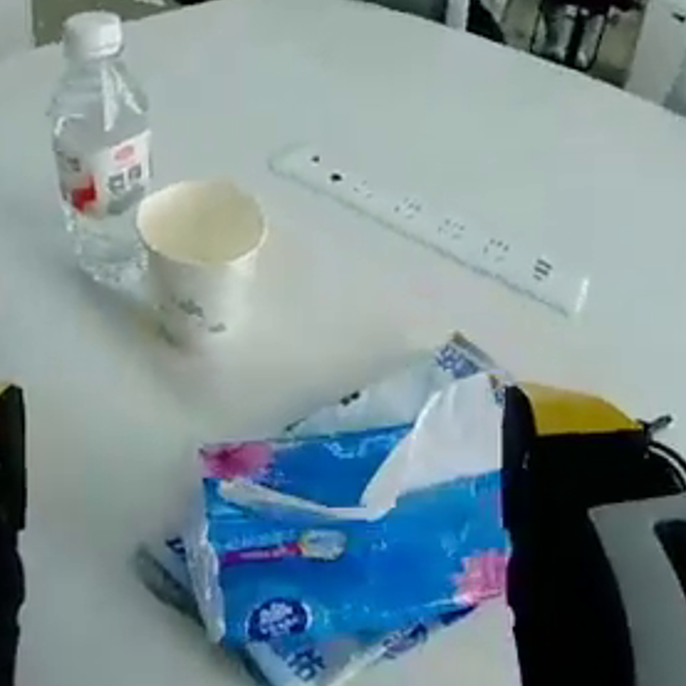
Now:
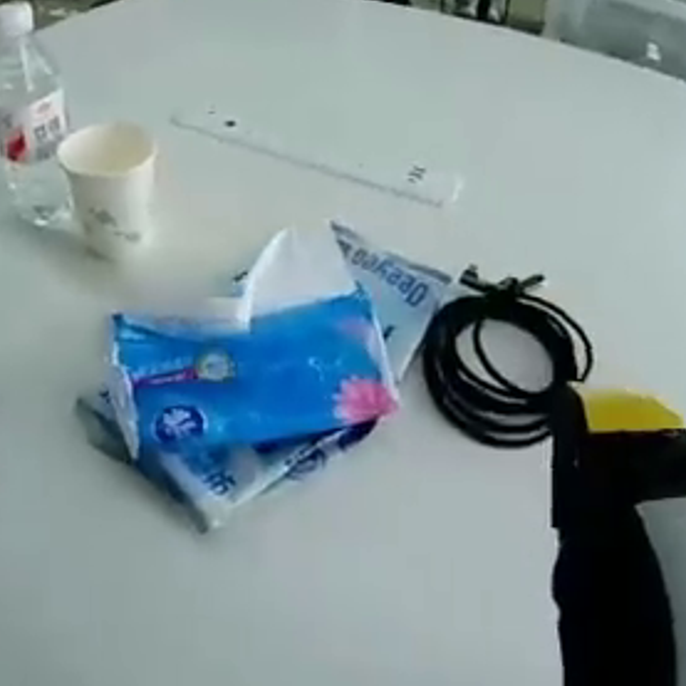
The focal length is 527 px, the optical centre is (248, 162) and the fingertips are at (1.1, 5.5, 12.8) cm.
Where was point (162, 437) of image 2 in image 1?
[255, 635]
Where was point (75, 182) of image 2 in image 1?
[155, 258]
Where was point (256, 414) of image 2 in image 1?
[367, 605]
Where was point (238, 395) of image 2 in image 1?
[349, 580]
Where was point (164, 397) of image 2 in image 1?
[261, 585]
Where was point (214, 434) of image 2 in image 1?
[317, 630]
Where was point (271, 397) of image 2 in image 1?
[385, 582]
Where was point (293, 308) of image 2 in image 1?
[433, 487]
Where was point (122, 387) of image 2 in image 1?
[207, 562]
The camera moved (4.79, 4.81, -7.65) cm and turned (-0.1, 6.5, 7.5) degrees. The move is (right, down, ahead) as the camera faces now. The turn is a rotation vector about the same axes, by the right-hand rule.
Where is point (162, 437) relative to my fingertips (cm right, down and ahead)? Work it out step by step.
In image 1: (255, 635)
Lens distortion: too large to triangulate
Depth ≈ 21.4 cm
Right of the camera ≈ -3.9 cm
Down from the camera ≈ 12.5 cm
From the fingertips = (right, down, depth) − fingertips = (-3.9, 12.5, 21.4) − (1.1, 5.5, 12.8) = (-5.0, 7.0, 8.6) cm
Between the fingers? no
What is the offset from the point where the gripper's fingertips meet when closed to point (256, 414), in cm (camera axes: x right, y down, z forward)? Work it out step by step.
In image 1: (367, 605)
Lens distortion: too large to triangulate
Depth ≈ 23.5 cm
Right of the camera ≈ 0.4 cm
Down from the camera ≈ 12.3 cm
From the fingertips = (right, down, depth) − fingertips = (0.4, 12.3, 23.5) − (1.1, 5.5, 12.8) = (-0.7, 6.8, 10.7) cm
Between the fingers? no
